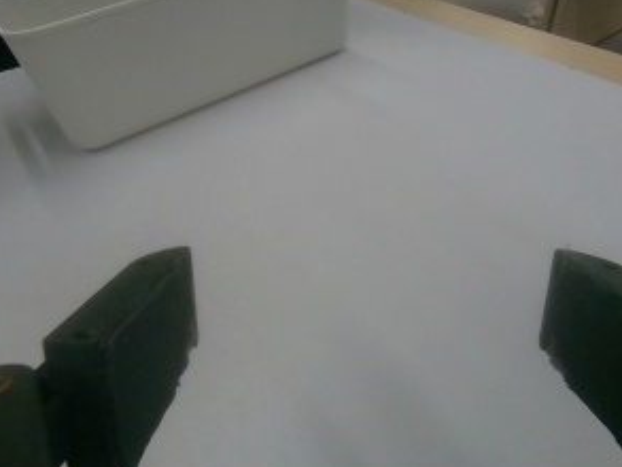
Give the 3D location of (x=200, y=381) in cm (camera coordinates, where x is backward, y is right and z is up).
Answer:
(-21.0, -5.0, -6.7)

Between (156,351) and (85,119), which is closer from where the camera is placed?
(156,351)

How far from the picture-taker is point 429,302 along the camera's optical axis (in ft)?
0.746

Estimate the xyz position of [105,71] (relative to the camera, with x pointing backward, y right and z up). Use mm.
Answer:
(-324, -142, 112)

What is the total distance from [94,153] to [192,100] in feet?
0.279

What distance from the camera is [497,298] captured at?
0.739 ft

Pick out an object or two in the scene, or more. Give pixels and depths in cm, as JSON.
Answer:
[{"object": "bin", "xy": [173, 52], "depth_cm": 34.4}]

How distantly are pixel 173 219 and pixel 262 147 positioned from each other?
88 millimetres

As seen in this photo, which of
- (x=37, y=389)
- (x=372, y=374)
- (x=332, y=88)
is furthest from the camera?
(x=332, y=88)

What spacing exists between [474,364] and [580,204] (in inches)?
5.12

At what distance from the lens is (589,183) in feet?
0.909

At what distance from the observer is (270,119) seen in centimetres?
36.4

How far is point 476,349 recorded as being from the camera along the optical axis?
0.678 ft

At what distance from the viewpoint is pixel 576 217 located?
0.847 feet

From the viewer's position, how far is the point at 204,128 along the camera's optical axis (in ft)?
1.194

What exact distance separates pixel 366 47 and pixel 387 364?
0.333 meters

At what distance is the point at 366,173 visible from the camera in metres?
0.306

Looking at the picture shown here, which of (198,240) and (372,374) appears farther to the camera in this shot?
(198,240)
